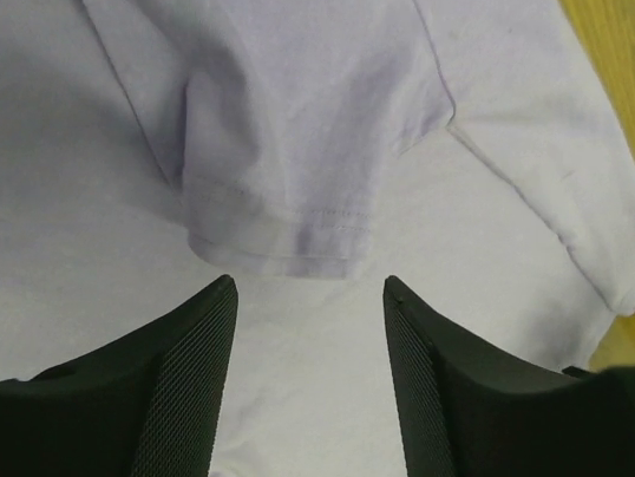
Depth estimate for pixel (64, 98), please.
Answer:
Depth: 157 mm.
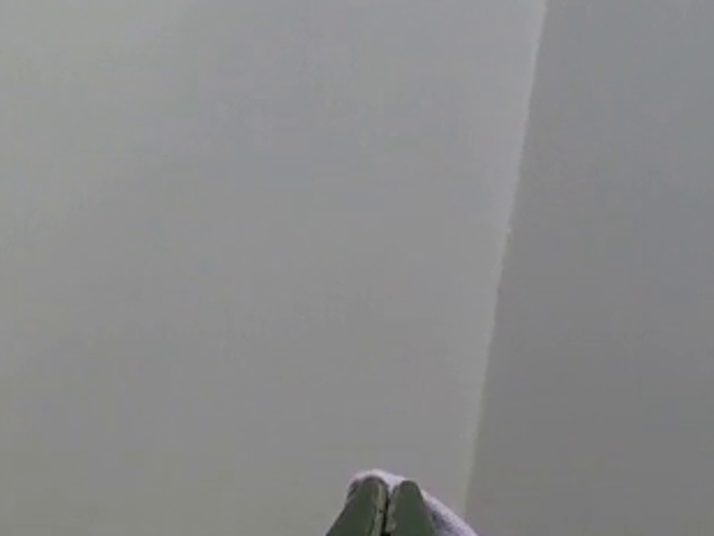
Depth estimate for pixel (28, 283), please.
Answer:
Depth: 535 mm.
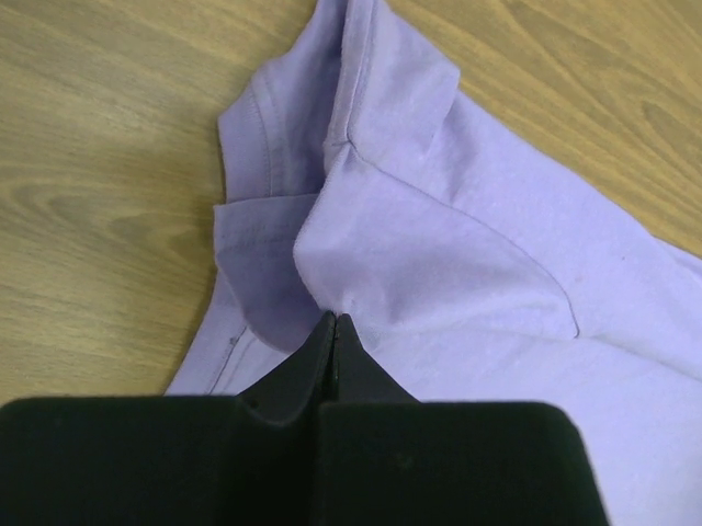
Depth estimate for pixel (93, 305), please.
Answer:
Depth: 177 mm.
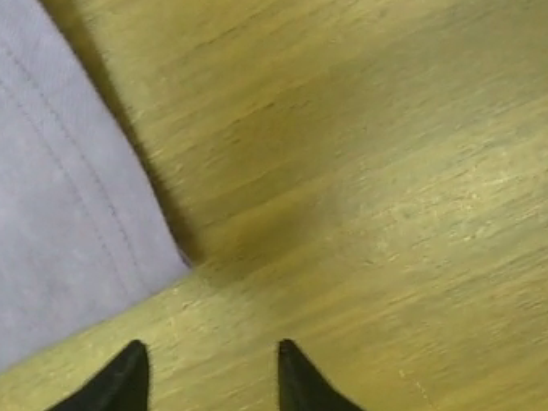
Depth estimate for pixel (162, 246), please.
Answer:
Depth: 171 mm.
